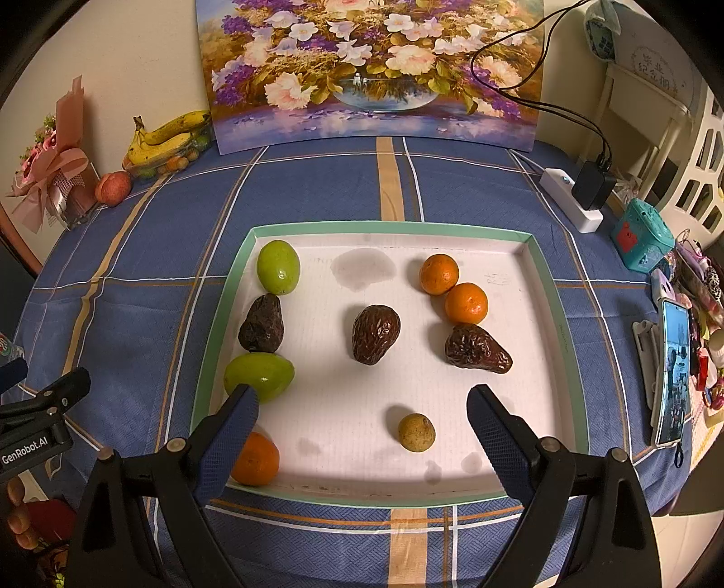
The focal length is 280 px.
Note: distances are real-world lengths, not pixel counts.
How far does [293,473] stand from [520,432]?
0.159 metres

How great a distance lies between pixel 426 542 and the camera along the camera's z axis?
0.138 metres

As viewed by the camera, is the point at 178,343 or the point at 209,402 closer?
the point at 209,402

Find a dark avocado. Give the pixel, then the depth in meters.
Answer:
(263, 324), 0.194 meters

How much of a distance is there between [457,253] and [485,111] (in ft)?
1.020

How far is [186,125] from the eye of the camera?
1.159 ft

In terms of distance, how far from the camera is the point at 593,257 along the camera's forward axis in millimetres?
256

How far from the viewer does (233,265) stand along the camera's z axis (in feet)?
0.755

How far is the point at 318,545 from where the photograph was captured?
140 millimetres

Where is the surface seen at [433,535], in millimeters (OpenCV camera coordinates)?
(51, 157, 141)

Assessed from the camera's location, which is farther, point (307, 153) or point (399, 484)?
point (307, 153)

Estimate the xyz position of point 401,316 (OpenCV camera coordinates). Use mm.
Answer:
(33, 5, 229)

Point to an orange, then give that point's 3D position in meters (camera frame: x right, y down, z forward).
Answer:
(256, 459), at (-0.066, 0.095, 0.149)

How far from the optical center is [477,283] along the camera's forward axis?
9.56 inches

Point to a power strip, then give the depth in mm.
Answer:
[570,206], 287 mm

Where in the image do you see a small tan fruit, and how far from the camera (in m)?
(416,432), 0.165 m

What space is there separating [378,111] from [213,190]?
28.7 centimetres

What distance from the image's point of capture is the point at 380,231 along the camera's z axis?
256mm

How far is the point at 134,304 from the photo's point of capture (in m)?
0.250

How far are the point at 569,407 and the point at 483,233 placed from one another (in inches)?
7.08

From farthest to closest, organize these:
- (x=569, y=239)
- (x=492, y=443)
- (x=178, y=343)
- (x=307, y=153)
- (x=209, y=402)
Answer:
1. (x=307, y=153)
2. (x=569, y=239)
3. (x=178, y=343)
4. (x=209, y=402)
5. (x=492, y=443)
